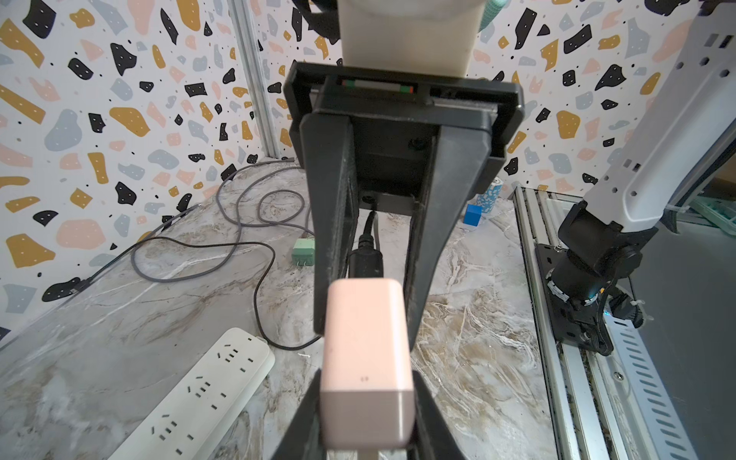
how far is it the spot at 552,311 to the white power strip located at 199,398
I need it in inches. A rough figure will do. Return JSON.
Answer: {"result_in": 19}
depth check: the spot at 132,118 vs the white power strip located at 199,398, which is farther
Return JSON.
Answer: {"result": "spot at 132,118"}
distance camera the spot at 625,296
I need it in inches. A rough figure will do. Return JSON.
Answer: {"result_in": 16}
